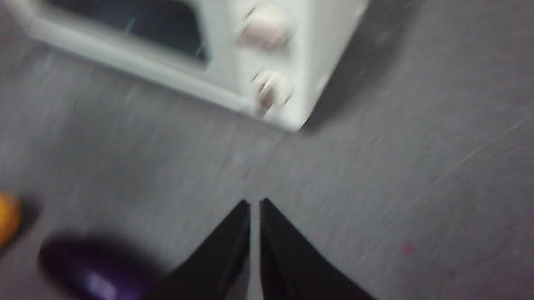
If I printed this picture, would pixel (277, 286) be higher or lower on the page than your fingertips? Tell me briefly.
In the picture, pixel (277, 286) appears lower than the fingertips.
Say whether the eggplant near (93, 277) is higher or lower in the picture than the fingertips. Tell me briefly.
In the picture, the eggplant near (93, 277) appears lower than the fingertips.
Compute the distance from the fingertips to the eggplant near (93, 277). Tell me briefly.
Around 25.2 cm to the eggplant near (93, 277).
